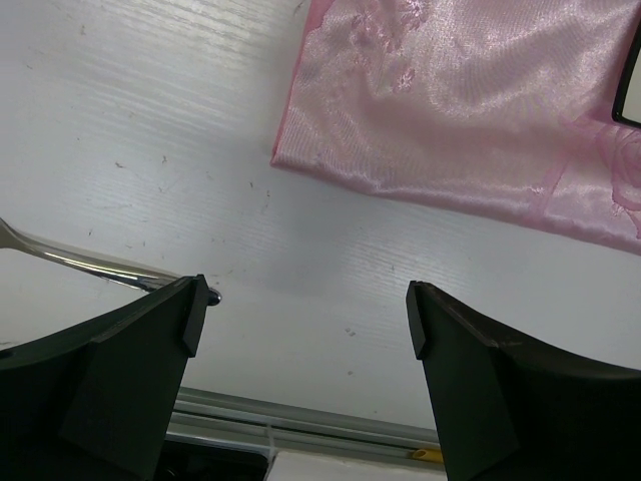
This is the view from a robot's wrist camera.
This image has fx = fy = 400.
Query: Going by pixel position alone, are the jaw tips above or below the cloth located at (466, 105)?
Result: The jaw tips appear below the cloth located at (466, 105) in the shot.
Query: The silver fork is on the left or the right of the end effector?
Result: Left for the silver fork.
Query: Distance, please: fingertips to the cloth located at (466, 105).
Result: It measures 149 mm.
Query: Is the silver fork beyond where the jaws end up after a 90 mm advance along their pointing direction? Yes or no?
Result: no
